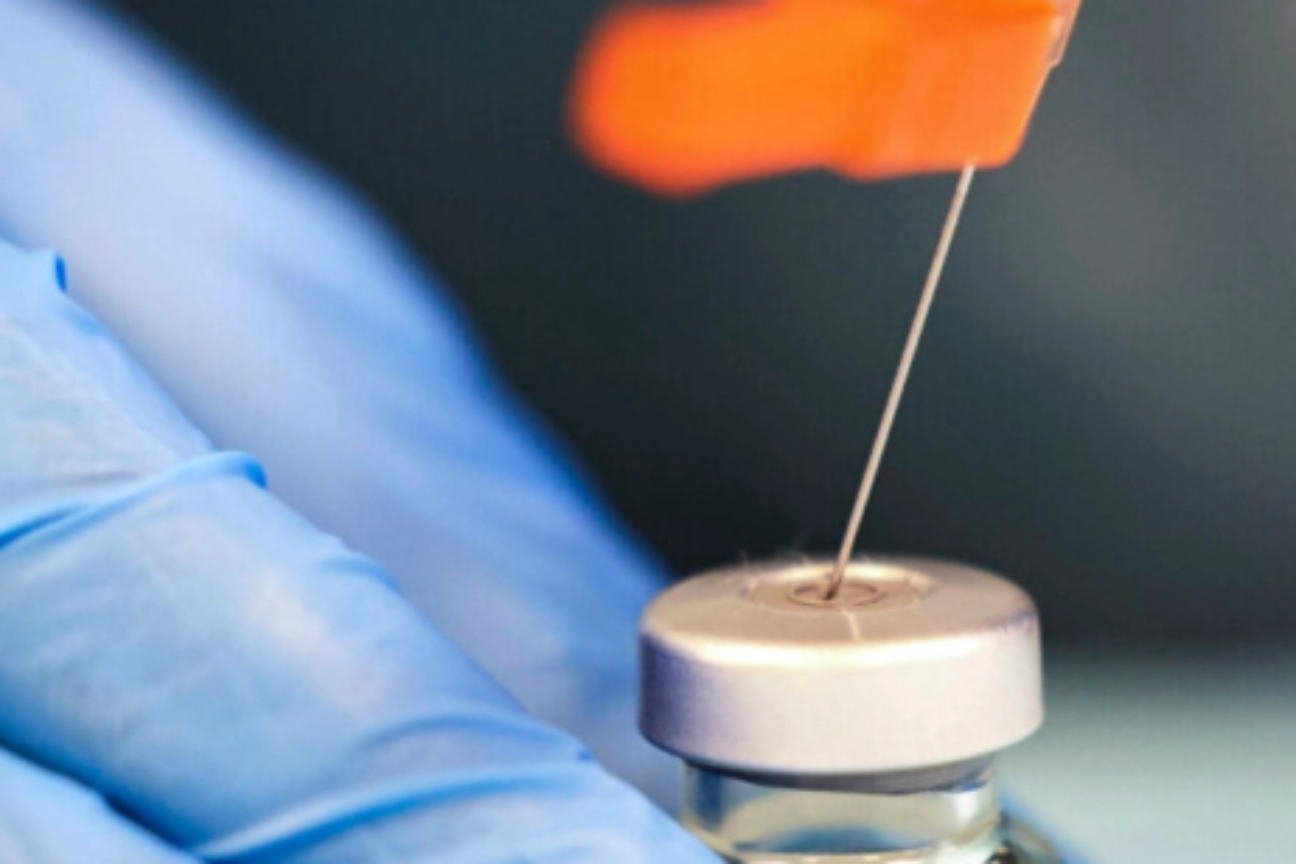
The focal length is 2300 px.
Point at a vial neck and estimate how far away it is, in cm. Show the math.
Location: (845, 814)
Edges: (683, 814), (1002, 814)
Apparent size = 1002 − 683 = 319 px
Real size ≈ 1.1 cm
Distance from the camera = focal length × real size / apparent size = 2300 × 1.1 / 319 = 7.9 cm
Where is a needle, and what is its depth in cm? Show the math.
Location: (901, 377)
Edges: (828, 596), (969, 164)
Apparent size = √((969 − 828)² + (596 − 164)²) = 454 px
Real size ≈ 1.7 cm
Distance from the camera = focal length × real size / apparent size = 2300 × 1.7 / 454 = 8.6 cm
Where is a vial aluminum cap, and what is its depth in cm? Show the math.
Location: (840, 669)
Edges: (643, 674), (1039, 663)
Apparent size = √((1039 − 643)² + (674 − 663)²) = 396 px
Real size ≈ 1.3 cm
Distance from the camera = focal length × real size / apparent size = 2300 × 1.3 / 396 = 7.6 cm
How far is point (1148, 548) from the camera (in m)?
0.103
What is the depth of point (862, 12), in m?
0.100
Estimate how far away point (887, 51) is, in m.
0.097
